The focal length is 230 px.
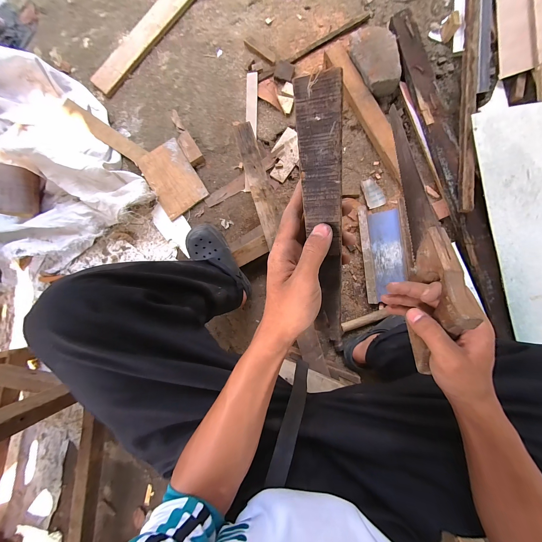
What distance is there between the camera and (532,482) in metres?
0.23

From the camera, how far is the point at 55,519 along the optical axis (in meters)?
0.80

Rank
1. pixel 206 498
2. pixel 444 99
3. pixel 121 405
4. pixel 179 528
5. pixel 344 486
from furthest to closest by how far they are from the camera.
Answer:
pixel 444 99, pixel 344 486, pixel 121 405, pixel 206 498, pixel 179 528

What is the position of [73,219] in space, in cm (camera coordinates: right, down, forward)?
(-70.1, -18.3, 81.3)

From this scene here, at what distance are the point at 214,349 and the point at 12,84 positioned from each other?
1.31 m

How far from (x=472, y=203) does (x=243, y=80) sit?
86.1cm

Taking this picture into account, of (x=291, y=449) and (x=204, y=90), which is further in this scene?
(x=204, y=90)

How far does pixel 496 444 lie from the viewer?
230mm

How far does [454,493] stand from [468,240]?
618mm

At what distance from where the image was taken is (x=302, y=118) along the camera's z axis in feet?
0.56

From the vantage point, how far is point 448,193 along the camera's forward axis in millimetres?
682

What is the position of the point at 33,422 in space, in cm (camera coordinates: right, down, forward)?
(-51.2, 32.5, 49.1)

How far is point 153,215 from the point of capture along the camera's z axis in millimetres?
847

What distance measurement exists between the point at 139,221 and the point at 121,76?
23.83 inches

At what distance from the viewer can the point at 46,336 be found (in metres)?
0.25

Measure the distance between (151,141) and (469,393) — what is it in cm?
111.2

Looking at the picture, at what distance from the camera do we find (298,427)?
31.8cm

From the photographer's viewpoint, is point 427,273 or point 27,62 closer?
point 427,273

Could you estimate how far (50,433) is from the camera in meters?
0.82

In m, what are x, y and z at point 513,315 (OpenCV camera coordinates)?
(0.655, 0.120, 0.619)

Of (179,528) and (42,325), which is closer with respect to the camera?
(179,528)

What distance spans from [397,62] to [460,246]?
59.8cm

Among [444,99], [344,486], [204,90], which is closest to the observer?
[344,486]
